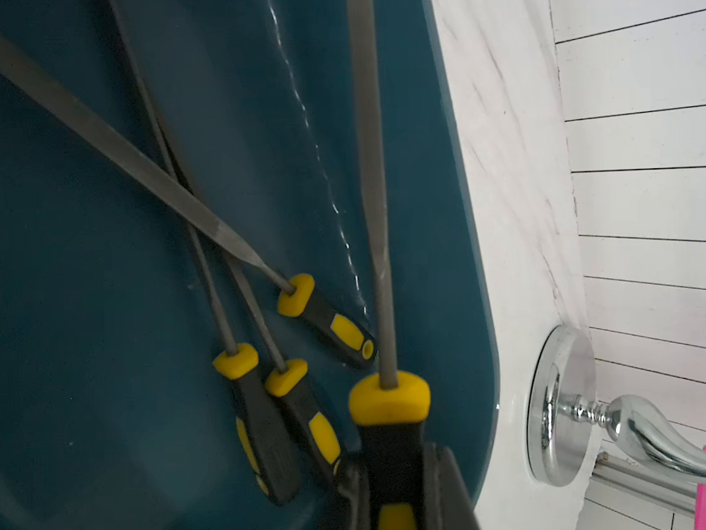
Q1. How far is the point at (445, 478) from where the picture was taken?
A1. 8.3 cm

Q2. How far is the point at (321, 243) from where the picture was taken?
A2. 18.3 cm

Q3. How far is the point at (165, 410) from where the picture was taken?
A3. 14.9 cm

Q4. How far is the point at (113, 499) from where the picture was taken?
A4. 14.1 cm

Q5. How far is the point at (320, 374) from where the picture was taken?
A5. 19.0 cm

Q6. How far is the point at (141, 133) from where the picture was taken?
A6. 13.1 cm

